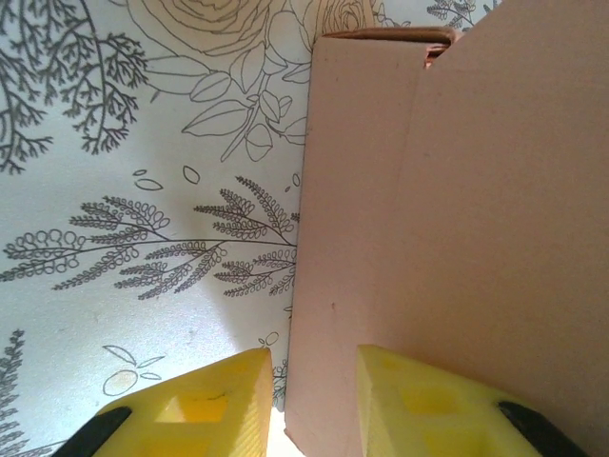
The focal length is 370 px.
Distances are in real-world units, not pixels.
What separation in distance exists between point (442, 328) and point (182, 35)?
8.2cm

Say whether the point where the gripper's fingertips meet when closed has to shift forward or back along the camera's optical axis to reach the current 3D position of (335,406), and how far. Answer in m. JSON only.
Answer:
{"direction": "forward", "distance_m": 0.023}

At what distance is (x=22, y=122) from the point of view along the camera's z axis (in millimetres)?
64

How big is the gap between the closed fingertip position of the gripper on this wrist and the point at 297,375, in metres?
0.053

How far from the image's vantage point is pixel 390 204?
3.33 inches

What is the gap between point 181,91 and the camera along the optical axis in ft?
0.264

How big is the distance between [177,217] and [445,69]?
67 millimetres

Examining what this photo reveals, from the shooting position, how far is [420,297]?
82 millimetres

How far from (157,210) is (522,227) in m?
0.076

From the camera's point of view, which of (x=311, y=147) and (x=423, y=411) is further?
(x=311, y=147)

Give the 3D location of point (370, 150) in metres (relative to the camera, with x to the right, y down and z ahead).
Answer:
(0.015, -0.018, 0.087)

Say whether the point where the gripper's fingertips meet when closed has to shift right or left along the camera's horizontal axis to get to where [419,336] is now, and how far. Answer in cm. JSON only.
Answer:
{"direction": "right", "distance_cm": 2.3}

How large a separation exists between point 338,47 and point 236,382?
0.080m

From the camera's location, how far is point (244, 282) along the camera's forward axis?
0.115 metres

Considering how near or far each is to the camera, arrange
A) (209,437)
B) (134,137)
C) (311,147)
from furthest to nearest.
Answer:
(311,147) > (134,137) > (209,437)

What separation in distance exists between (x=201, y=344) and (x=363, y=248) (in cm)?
5.8

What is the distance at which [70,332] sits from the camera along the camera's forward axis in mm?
83

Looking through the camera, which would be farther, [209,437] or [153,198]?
[153,198]

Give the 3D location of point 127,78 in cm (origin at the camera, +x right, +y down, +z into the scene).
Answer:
(-3.6, -3.0, 7.2)

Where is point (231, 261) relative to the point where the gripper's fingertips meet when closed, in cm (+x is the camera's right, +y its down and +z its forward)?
(-2.4, -2.5, 1.4)

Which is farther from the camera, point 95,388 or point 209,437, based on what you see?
point 95,388

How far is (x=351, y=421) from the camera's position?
110 millimetres

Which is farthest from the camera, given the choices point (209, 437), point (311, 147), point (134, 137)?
point (311, 147)

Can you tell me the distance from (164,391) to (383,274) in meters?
0.054

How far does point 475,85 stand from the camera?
0.210ft

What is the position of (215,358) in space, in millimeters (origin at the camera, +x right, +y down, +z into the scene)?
(-30, 41, 118)

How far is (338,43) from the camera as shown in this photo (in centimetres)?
9.1
